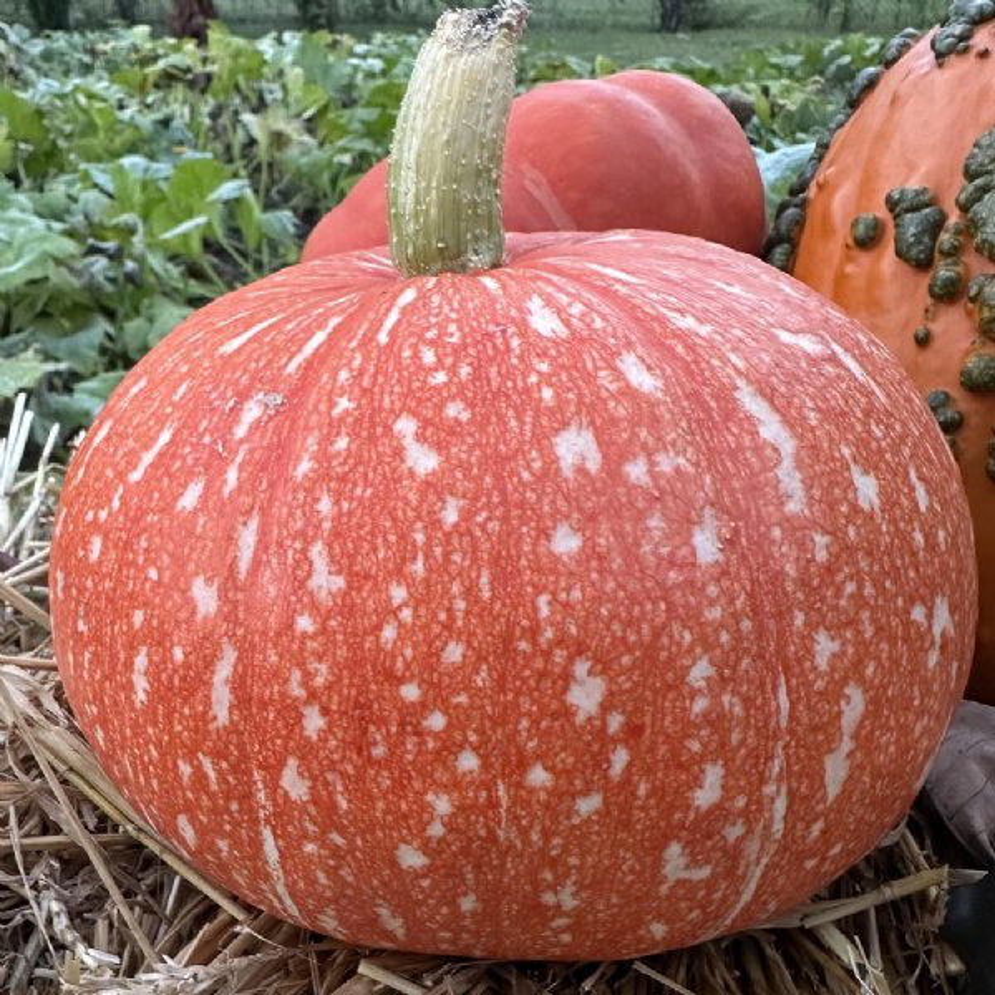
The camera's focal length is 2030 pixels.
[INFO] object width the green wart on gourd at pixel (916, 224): 2 centimetres.
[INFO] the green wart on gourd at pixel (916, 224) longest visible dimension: 3 centimetres.
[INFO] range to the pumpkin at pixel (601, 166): 80 centimetres.
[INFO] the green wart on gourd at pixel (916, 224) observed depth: 71 centimetres.
